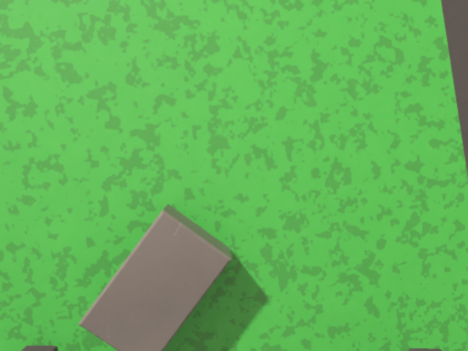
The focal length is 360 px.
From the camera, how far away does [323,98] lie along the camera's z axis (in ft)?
0.336

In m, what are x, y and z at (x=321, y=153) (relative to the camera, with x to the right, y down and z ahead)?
(0.025, -0.006, 0.104)

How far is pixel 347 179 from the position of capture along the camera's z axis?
105 mm

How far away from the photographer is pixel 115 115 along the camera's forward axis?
0.326 ft

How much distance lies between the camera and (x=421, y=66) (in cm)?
10.4

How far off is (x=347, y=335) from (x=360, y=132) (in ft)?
0.198

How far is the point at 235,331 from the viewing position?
0.346 feet

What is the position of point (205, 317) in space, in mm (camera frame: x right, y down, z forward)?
(-8, 41, 105)

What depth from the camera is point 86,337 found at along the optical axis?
4.06 inches

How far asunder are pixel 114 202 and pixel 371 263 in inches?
3.01

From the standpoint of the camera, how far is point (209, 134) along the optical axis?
0.101 m

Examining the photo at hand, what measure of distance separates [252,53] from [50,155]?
0.062m

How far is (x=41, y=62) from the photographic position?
3.83 inches

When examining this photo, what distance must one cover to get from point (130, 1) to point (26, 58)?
32 mm

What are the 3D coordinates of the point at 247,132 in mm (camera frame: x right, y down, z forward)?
(4, -12, 102)

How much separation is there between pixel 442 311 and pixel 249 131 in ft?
0.261

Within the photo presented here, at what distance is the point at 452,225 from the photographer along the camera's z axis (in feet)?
0.352

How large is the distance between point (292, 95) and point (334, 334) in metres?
0.072
